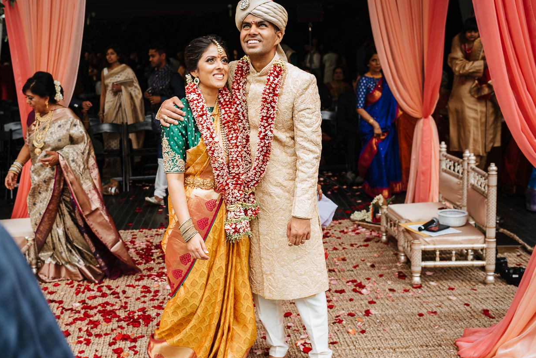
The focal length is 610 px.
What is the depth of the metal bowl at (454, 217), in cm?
401.6
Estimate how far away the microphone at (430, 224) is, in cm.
400.4
